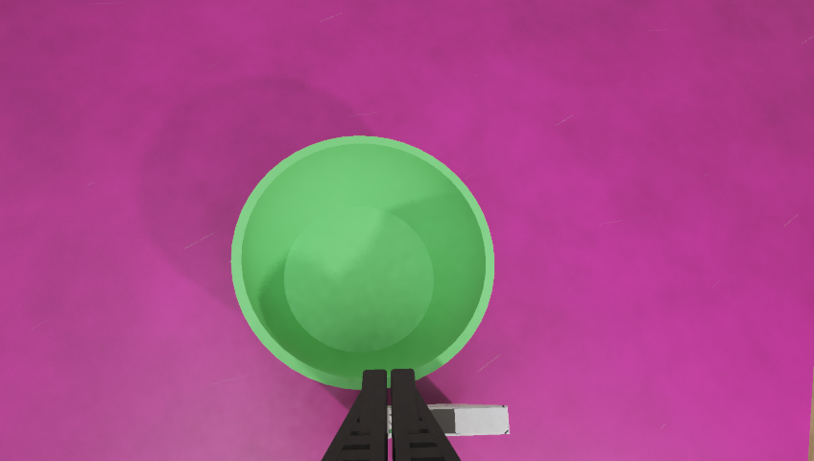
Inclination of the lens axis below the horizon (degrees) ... 69 deg
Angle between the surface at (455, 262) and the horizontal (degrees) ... 68 deg
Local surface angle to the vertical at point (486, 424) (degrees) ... 90 deg
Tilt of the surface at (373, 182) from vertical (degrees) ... 22 deg
